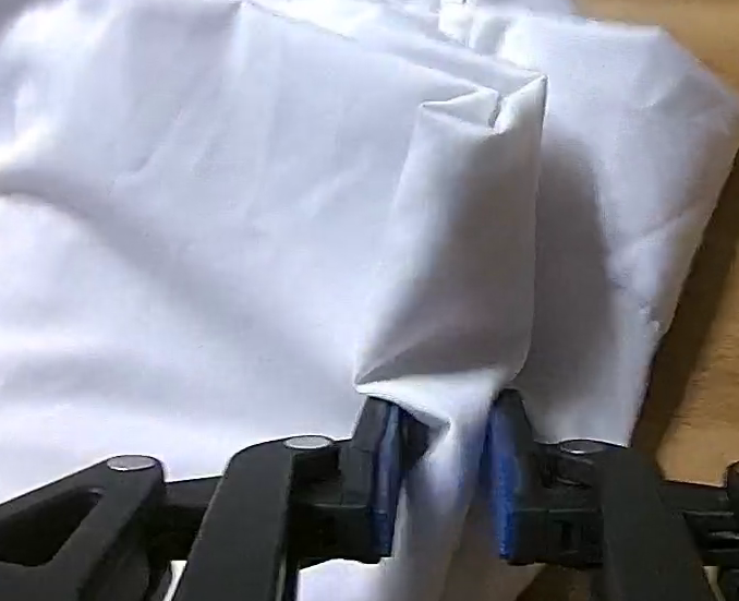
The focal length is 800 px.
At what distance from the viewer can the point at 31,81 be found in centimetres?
18.2

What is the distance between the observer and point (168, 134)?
0.550 ft

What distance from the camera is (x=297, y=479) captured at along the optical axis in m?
0.095

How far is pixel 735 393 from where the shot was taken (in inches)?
6.73

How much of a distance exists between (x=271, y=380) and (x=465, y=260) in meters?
0.050

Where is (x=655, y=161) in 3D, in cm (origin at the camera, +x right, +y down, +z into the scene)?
(5.5, -2.6, 15.0)

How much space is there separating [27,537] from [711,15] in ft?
0.681

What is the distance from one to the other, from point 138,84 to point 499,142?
8.4 cm

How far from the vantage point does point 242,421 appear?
0.531ft

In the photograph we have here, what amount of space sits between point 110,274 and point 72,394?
0.091ft

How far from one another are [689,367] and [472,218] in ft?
0.257

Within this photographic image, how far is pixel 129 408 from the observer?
0.168 m

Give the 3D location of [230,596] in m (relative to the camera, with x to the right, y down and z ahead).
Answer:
(-0.012, 0.026, 0.068)

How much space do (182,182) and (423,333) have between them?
0.065m

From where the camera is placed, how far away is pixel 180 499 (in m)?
0.090

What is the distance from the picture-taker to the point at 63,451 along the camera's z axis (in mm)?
170

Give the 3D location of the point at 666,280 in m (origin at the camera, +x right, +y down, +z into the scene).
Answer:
(0.057, -0.003, 0.153)

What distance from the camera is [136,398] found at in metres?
0.168
